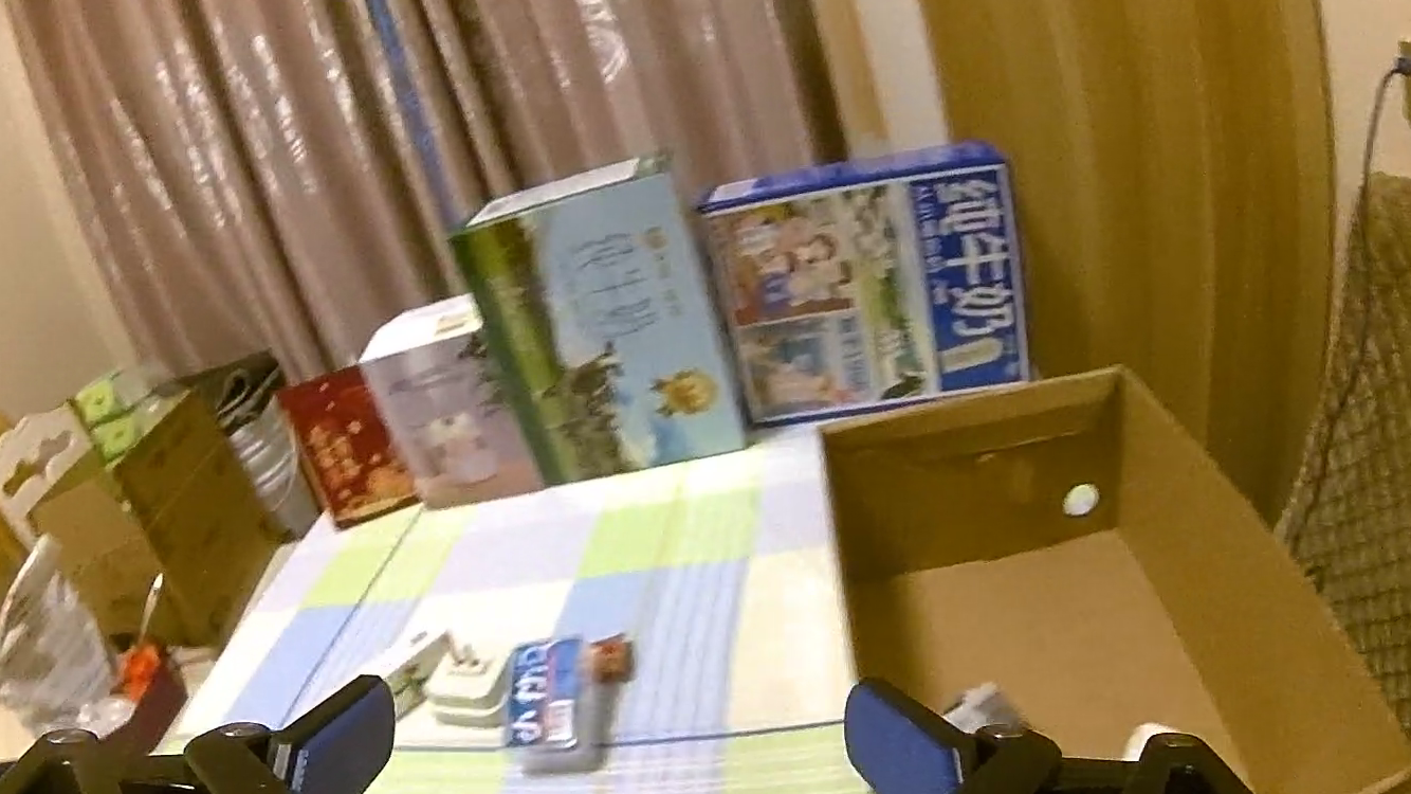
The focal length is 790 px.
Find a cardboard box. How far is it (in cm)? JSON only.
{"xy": [583, 273], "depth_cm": 64.9}
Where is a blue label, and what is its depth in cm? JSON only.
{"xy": [543, 693], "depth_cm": 48.6}
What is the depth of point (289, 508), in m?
1.689
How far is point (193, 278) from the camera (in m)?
1.717
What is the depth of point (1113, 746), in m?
0.356
